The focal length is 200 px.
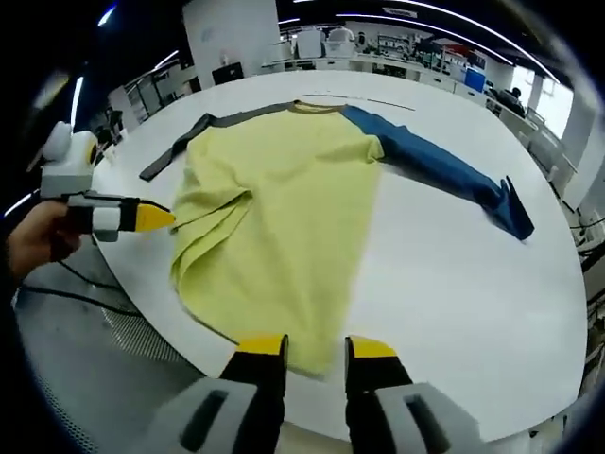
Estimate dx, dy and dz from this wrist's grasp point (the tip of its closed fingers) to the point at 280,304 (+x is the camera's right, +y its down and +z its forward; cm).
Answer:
(-3.5, -1.2, 1.1)

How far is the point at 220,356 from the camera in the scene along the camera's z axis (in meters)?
0.122

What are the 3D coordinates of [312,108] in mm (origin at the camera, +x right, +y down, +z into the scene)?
(0, -284, 346)

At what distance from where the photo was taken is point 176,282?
0.156 metres

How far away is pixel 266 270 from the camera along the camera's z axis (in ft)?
0.504

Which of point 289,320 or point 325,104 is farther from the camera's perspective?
point 325,104

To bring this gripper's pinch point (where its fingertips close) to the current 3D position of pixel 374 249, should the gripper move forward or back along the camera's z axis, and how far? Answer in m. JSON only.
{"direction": "forward", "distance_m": 0.031}

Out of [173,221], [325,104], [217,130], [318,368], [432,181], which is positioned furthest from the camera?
[325,104]

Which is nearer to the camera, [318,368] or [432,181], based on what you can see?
[318,368]

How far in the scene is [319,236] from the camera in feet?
0.542

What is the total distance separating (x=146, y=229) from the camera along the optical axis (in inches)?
5.97

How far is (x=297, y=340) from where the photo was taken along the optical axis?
0.410 ft

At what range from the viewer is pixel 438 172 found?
199mm

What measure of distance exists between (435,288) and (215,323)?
176 mm

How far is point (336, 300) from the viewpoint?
0.136m

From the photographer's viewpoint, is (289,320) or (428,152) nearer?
(289,320)

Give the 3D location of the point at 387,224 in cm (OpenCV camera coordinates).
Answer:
(6.8, -1.8, 17.2)

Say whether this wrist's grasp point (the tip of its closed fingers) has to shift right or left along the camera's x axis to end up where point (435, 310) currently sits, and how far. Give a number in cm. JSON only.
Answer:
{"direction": "right", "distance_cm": 8.2}

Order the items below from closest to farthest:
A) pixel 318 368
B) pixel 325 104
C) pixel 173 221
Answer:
pixel 318 368
pixel 173 221
pixel 325 104

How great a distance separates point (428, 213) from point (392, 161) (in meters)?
0.093

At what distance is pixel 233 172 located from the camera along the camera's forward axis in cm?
22.7

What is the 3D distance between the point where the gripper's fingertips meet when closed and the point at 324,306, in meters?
0.014

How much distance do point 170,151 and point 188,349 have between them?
41.9 centimetres

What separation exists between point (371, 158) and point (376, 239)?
123 mm

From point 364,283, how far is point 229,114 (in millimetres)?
519

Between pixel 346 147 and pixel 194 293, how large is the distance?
0.242 metres

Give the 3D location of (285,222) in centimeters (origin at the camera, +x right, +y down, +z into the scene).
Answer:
(-2.4, -1.9, 17.6)
